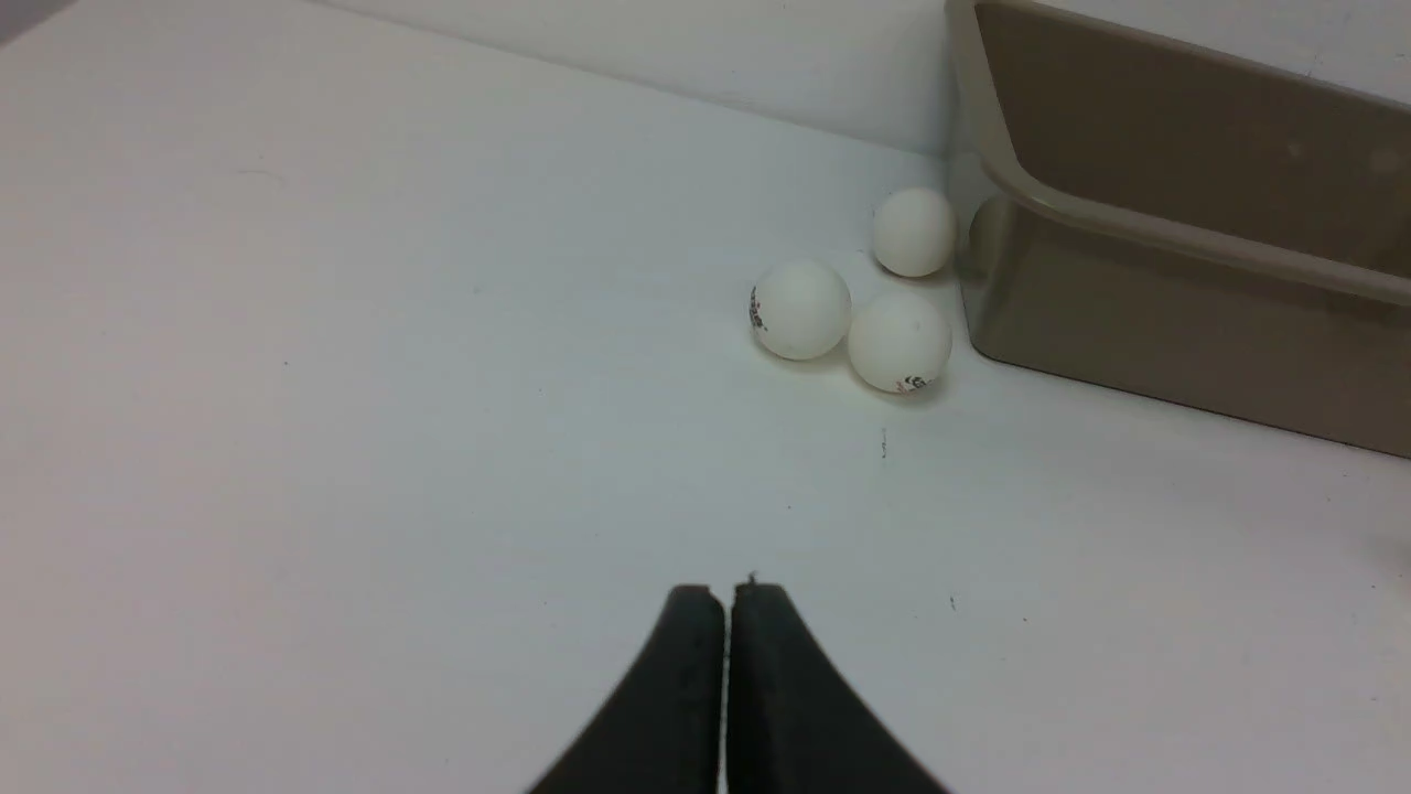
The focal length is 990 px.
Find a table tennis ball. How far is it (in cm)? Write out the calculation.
Pixel: (800, 301)
Opposite edges: (753, 325), (849, 294)
Apparent size = √((849 − 753)² + (325 − 294)²) = 101 px
True size ≈ 3.9 cm
Distance from the camera = focal length × true size / apparent size = 990 × 3.9 / 101 = 38.2 cm
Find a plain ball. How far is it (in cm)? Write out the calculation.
Pixel: (913, 224)
Opposite edges: (911, 276), (918, 188)
Apparent size = √((918 − 911)² + (276 − 188)²) = 88 px
True size ≈ 3.9 cm
Distance from the camera = focal length × true size / apparent size = 990 × 3.9 / 88 = 43.9 cm
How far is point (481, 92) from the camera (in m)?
0.504
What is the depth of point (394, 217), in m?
0.410
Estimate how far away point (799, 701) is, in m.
0.087
